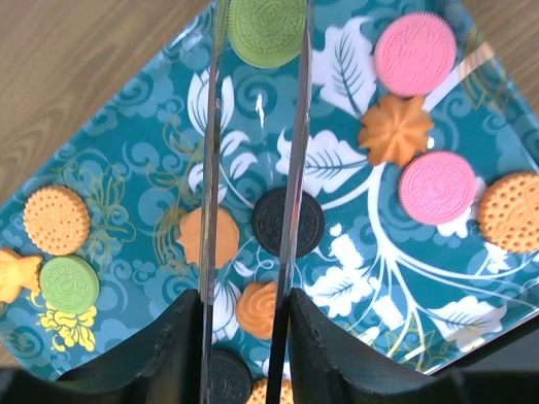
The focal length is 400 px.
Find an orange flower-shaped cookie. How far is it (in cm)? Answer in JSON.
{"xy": [396, 126], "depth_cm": 23.3}
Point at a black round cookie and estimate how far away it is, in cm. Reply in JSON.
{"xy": [231, 380], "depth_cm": 27.9}
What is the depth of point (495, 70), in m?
0.222
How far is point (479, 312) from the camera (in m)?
0.264
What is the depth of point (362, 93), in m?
0.243
